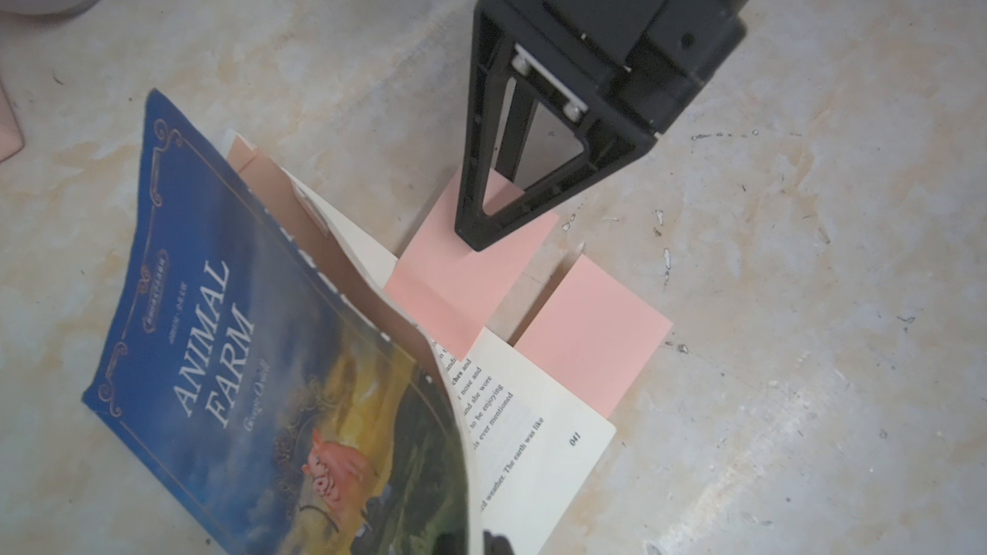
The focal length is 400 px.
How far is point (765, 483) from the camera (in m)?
0.170
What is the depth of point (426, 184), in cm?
20.7
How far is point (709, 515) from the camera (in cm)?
16.8
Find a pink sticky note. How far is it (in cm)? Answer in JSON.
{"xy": [592, 338], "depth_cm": 18.2}
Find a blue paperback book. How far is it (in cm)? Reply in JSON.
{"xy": [287, 421], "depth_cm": 18.1}
